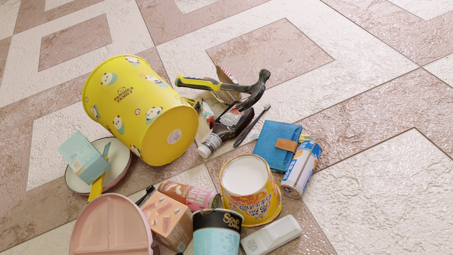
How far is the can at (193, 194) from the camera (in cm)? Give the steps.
Edges: (157, 190), (221, 205)
Actual span ≈ 15.3 cm
Span in the image = √((221 − 157)² + (205 − 190)²) = 66 px
Focal length ≈ 320 px
Depth = focal length × actual span / span in the image = 320 × 15.3 / 66 = 74.2 cm
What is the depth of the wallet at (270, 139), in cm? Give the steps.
Edges: (291, 123), (273, 171)
Actual span ≈ 12.9 cm
Span in the image = √((291 − 273)² + (171 − 123)²) = 51 px
Depth = focal length × actual span / span in the image = 320 × 12.9 / 51 = 80.9 cm
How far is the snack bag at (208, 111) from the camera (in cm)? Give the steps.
Edges: (201, 99), (213, 124)
Actual span ≈ 8.0 cm
Span in the image = √((213 − 201)² + (124 − 99)²) = 28 px
Depth = focal length × actual span / span in the image = 320 × 8.0 / 28 = 91.4 cm
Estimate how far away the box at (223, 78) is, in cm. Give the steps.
Edges: (215, 66), (241, 97)
Actual span ≈ 12.3 cm
Span in the image = √((241 − 215)² + (97 − 66)²) = 40 px
Depth = focal length × actual span / span in the image = 320 × 12.3 / 40 = 98.4 cm
